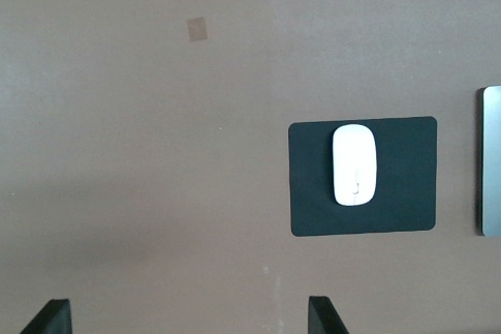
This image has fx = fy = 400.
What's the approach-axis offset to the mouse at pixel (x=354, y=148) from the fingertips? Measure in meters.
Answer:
0.387
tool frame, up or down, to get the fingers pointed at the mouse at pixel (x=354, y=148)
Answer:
up
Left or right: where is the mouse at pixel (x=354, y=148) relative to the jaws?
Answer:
right
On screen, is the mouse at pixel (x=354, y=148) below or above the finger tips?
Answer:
above
